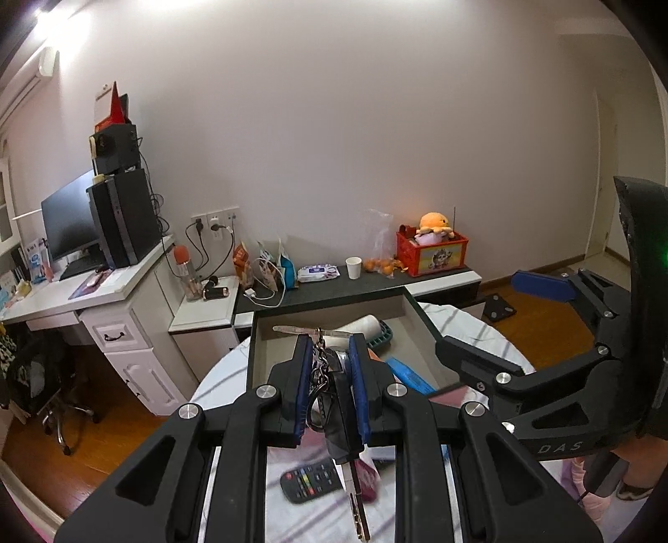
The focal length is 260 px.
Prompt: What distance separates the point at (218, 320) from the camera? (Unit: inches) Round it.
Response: 38 in

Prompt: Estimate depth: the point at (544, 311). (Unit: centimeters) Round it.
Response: 134 cm

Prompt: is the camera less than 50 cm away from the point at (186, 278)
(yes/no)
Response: no

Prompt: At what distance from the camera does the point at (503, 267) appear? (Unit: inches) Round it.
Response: 61 in

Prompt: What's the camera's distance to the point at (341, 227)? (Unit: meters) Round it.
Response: 1.23 m

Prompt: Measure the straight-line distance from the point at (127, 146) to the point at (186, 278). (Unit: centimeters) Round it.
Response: 66 cm

